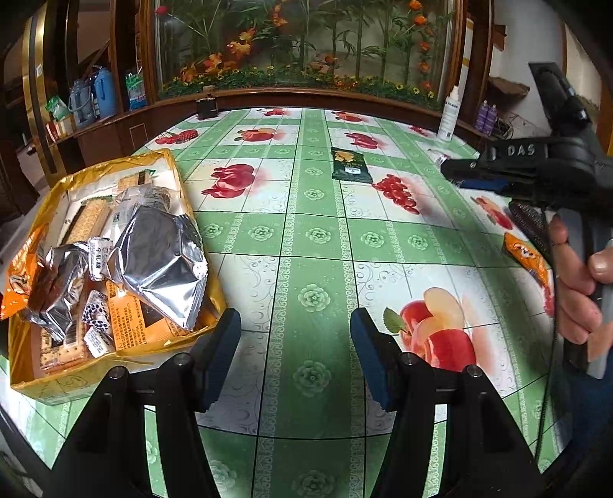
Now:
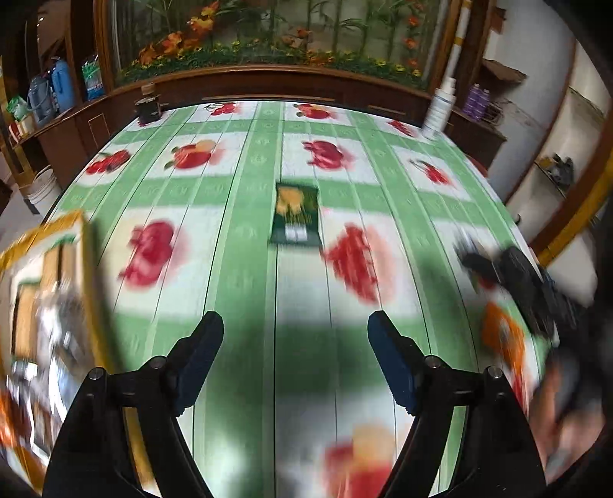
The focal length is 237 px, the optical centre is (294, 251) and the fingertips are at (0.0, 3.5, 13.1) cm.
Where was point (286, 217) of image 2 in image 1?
[344, 164]
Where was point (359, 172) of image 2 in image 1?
[391, 152]
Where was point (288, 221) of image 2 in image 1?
[346, 166]
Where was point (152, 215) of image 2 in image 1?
[231, 162]
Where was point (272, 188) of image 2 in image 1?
[328, 152]
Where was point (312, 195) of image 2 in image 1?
[359, 156]
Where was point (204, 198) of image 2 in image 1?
[275, 155]
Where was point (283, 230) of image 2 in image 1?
[343, 170]
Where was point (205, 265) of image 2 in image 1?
[283, 186]
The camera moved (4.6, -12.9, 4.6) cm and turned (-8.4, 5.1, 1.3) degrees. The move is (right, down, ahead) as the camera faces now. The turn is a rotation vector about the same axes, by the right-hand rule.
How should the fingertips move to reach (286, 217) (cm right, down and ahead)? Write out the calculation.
Same point in image 1: (344, 164)
Lens distortion: too large to triangulate
Estimated depth ~ 24.1 cm
Right of the camera = (x - centre x) * depth / focal length = (286 - 294) * 24.1 / 237 = -0.8 cm
Down from the camera = (y - centre y) * depth / focal length = (217 - 251) * 24.1 / 237 = -3.5 cm
From the fingertips = (right, down, depth) - fingertips = (-0.8, -3.5, 24.1) - (0.0, 3.5, 13.1) = (-0.8, -7.0, 11.0) cm
Would closing now pinch that exact spot? no
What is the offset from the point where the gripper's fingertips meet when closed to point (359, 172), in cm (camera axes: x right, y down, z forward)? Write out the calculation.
Same point in image 1: (391, 152)
Lens distortion: too large to triangulate
Estimated depth ~ 32.4 cm
Right of the camera ~ 9.5 cm
Down from the camera ~ -11.5 cm
From the fingertips = (right, down, depth) - fingertips = (9.5, -11.5, 32.4) - (0.0, 3.5, 13.1) = (9.5, -15.0, 19.3) cm
Would closing now pinch that exact spot? no
